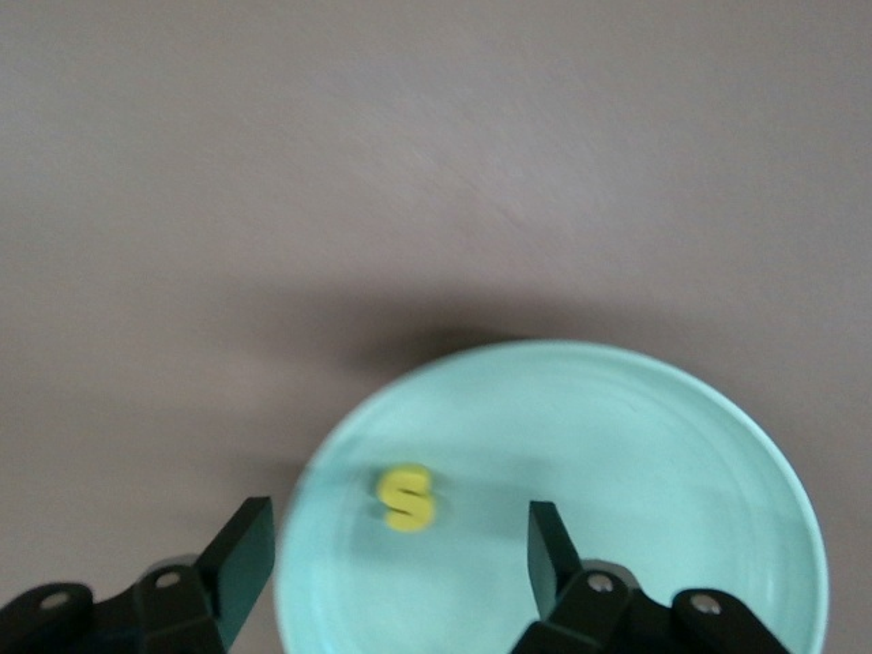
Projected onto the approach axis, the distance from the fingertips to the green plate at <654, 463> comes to 3.9 cm.
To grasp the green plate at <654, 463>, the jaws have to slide right.
